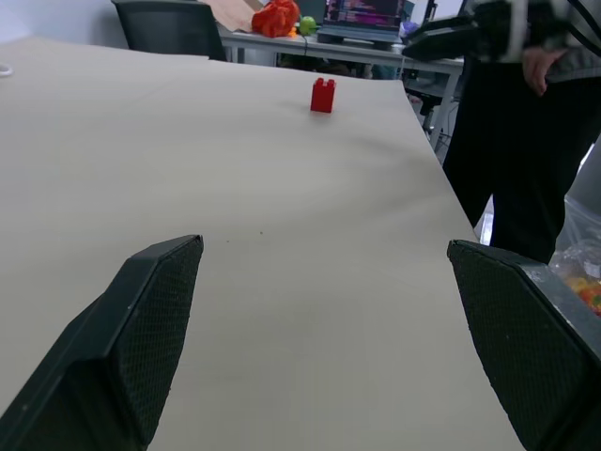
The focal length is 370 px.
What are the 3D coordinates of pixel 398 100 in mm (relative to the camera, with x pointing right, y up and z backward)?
(173, 224, -649)

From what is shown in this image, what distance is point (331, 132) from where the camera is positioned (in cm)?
46.3

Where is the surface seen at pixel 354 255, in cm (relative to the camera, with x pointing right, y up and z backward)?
(3.7, -2.0, -25.8)

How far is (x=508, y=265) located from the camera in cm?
7.6

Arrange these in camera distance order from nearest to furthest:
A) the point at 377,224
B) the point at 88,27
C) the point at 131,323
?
the point at 131,323 → the point at 377,224 → the point at 88,27

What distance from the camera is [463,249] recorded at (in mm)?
96

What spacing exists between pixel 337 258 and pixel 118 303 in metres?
0.196

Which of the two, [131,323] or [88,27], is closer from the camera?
[131,323]

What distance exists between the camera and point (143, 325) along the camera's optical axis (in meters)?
0.066

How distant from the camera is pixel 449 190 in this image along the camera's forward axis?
0.359 metres

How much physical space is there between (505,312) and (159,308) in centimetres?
7.0

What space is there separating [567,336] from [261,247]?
0.678ft

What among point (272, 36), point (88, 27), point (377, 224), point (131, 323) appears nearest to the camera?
point (131, 323)

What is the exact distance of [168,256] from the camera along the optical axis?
0.080m

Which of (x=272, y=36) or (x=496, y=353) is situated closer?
(x=496, y=353)

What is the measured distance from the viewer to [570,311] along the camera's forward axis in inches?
2.49

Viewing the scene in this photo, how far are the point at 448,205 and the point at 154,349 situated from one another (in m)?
0.314

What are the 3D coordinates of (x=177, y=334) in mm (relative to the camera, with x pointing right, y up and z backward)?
(-27, -24, -83)

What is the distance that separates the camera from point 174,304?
0.264ft

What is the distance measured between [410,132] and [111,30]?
0.862m

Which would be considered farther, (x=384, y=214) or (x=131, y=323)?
(x=384, y=214)

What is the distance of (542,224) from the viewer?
0.834 metres

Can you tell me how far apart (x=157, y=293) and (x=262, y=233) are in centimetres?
19.7
